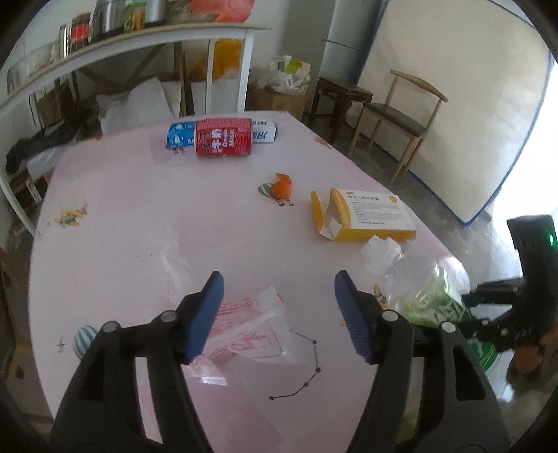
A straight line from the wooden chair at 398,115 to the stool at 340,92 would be 16.1 inches long.
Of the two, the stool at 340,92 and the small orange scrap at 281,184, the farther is the stool.
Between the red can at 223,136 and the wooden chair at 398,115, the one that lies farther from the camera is the wooden chair.
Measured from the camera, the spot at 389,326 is 2.6 inches away.
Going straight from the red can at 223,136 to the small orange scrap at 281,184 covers 4.6 inches.
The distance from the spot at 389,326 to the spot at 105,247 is 11.0 inches.
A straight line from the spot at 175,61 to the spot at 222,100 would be 20.7 inches long.
